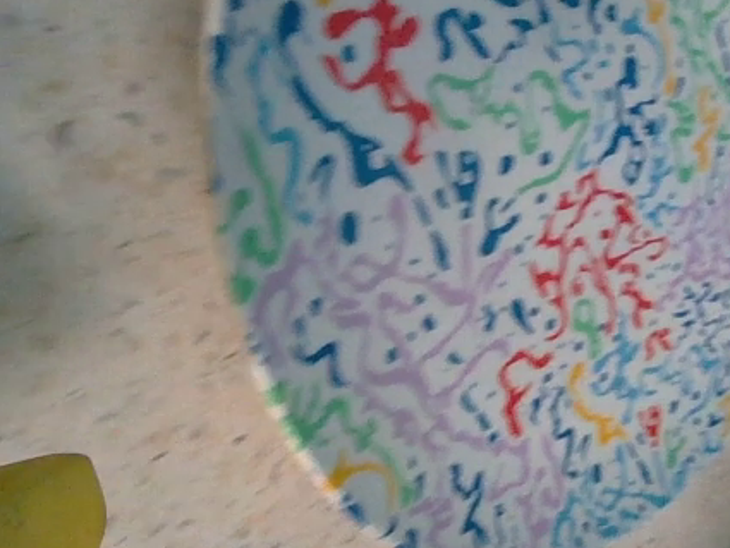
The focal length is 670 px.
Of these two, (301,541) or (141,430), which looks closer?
(141,430)

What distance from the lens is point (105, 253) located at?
11.4cm

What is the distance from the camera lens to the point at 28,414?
11.5 centimetres

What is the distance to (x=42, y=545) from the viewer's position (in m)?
0.087

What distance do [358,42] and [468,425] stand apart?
0.092 meters

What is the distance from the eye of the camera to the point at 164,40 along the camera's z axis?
0.108 meters

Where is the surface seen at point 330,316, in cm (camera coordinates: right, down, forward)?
(-0.6, 0.8, 12.3)

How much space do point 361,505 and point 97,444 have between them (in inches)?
1.97

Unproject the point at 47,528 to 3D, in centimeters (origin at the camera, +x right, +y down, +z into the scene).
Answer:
(-3.9, 3.1, 8.7)

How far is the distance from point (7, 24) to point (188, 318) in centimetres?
5.5

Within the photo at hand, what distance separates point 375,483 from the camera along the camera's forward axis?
13.8cm

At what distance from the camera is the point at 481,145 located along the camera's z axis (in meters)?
0.137

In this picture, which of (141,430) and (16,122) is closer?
(16,122)

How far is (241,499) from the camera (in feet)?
0.469

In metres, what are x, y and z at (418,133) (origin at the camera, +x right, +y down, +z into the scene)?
(0.010, -0.027, 0.127)

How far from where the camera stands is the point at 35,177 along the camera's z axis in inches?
4.13

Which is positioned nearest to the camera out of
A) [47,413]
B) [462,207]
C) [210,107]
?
[210,107]

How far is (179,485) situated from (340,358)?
41 millimetres

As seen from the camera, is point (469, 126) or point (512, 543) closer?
point (469, 126)

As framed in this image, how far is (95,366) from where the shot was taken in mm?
118

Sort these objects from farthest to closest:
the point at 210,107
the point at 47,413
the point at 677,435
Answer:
the point at 677,435 → the point at 47,413 → the point at 210,107

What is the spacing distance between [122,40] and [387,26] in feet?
0.142
